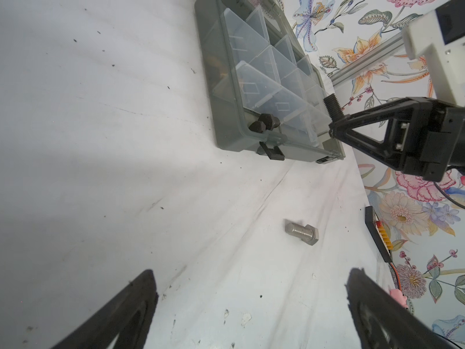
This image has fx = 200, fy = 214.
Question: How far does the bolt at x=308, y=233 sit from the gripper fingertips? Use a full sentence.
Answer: Right now, the bolt at x=308, y=233 is 0.194 m from the gripper tips.

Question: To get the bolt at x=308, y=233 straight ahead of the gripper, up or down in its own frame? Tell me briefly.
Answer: Shift down.

